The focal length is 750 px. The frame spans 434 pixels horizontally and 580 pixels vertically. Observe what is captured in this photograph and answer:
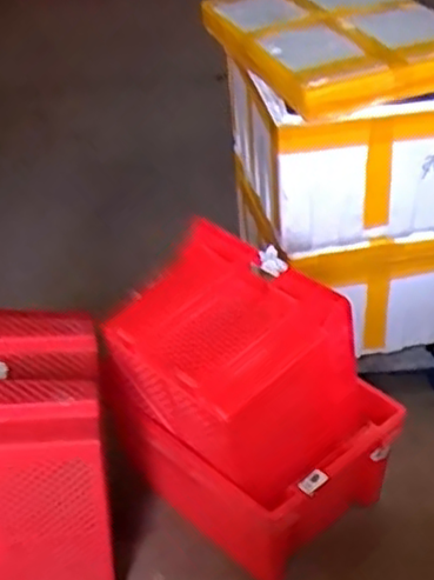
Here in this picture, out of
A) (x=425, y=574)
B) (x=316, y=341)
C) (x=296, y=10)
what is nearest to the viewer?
(x=316, y=341)

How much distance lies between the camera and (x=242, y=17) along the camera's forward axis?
1.741 meters

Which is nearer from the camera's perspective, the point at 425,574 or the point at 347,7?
the point at 425,574

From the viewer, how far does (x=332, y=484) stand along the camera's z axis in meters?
1.371

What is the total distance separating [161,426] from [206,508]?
185 millimetres

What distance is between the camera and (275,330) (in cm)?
130.5

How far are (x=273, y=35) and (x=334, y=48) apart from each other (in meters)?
0.139

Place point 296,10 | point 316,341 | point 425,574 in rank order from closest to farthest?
point 316,341 < point 425,574 < point 296,10

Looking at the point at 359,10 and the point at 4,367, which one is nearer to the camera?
the point at 4,367

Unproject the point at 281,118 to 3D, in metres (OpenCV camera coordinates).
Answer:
(0.123, -0.307, 1.467)

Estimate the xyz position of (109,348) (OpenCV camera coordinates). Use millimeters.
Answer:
(-196, 113, 1418)

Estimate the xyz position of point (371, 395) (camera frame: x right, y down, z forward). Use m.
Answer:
(0.297, 0.203, 1.423)

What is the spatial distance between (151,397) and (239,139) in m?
0.698

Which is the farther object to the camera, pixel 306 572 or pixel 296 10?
pixel 296 10

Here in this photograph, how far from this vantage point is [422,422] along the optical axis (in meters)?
1.710

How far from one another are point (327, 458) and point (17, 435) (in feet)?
1.834

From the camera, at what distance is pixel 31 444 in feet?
3.973

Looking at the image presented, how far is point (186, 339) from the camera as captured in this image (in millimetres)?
1353

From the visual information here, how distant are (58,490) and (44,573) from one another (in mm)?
215

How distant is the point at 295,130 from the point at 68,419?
2.215ft

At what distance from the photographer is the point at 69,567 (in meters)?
1.363

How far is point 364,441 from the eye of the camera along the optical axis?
139.9cm

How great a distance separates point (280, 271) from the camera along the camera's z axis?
139.7 centimetres
